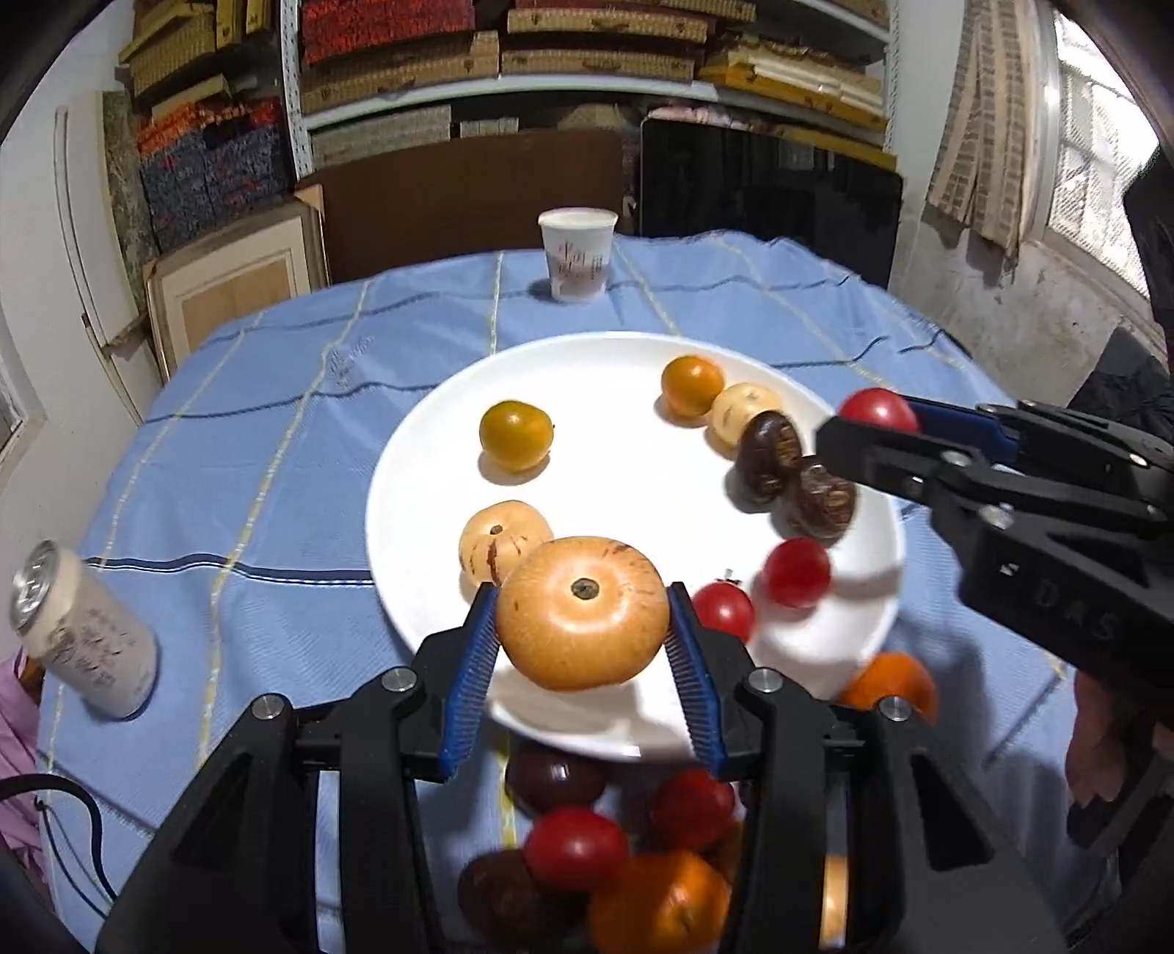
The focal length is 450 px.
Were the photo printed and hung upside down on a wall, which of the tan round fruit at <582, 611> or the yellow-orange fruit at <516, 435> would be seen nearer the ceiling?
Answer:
the tan round fruit
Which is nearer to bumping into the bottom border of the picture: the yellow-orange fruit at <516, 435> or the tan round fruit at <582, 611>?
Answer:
the tan round fruit
